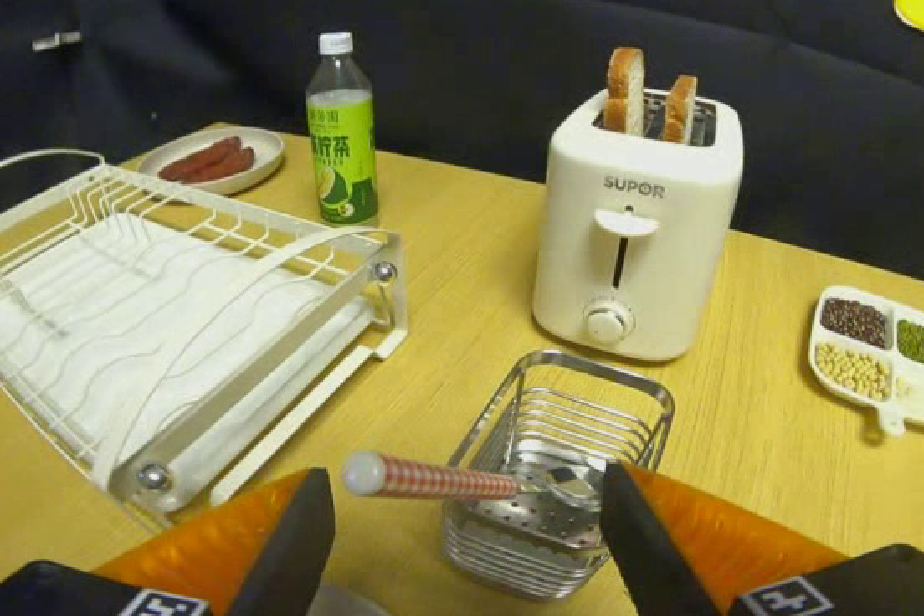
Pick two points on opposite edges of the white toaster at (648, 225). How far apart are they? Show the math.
Actual size: about 11.3 cm
Edges: (545, 215), (725, 234)
Size in pixels = sqrt((725 - 545)^2 + (234 - 215)^2) = 181 px
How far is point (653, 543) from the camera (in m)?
0.103
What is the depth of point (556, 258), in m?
0.355
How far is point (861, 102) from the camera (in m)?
0.497
